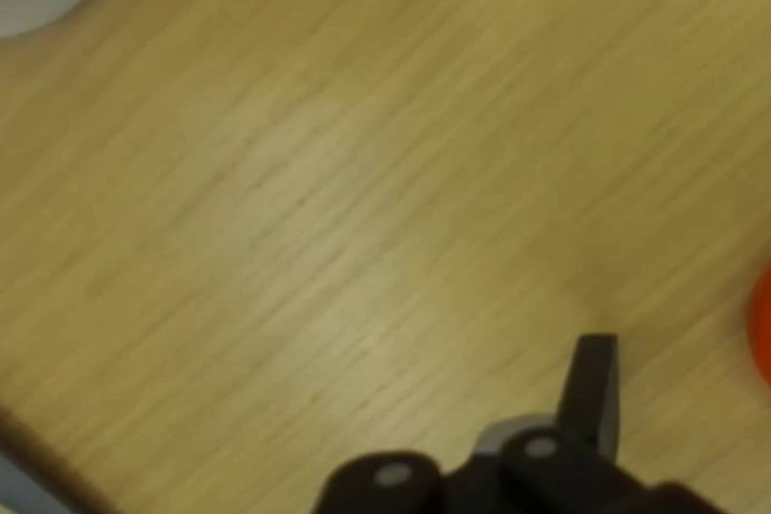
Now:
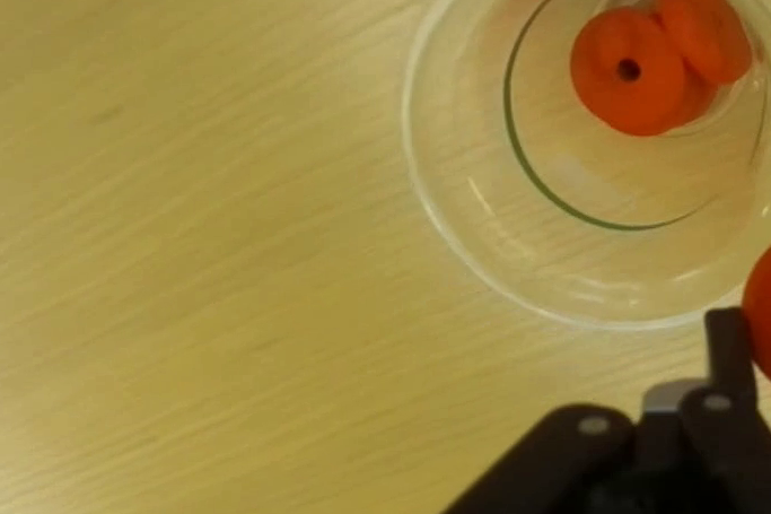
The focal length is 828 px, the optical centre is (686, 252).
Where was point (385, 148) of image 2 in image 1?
out of view
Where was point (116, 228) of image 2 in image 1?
out of view
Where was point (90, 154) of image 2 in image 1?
out of view
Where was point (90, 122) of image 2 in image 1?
out of view
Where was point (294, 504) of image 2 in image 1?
out of view
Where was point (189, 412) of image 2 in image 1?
out of view
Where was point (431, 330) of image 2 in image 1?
out of view
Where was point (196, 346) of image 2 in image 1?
out of view
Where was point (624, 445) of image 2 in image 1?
on the gripper
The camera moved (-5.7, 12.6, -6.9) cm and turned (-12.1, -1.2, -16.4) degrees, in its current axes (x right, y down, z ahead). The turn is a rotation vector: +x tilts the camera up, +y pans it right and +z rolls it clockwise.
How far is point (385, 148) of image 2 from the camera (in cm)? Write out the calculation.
Match in image 1: out of view, so can't triangulate
Depth by eye: about 30.4 cm
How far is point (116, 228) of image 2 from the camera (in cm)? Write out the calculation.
Match in image 1: out of view, so can't triangulate
Depth by eye: about 33.0 cm
